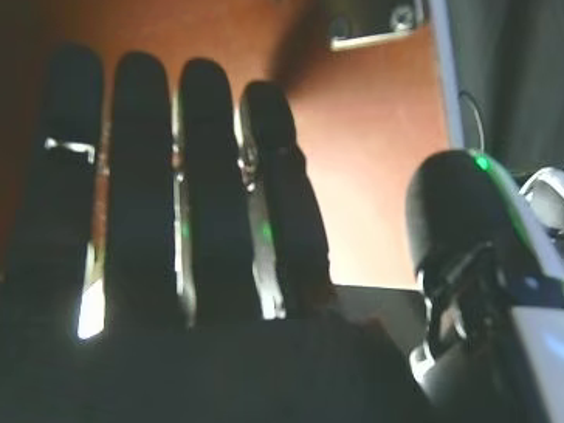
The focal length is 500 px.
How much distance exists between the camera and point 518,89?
761 millimetres

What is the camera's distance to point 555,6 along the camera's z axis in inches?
28.02

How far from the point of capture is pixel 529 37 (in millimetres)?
730

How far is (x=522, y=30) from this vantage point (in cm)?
72.8

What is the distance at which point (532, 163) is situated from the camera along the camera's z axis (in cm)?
80.2

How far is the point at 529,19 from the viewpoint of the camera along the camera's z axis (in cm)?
72.2
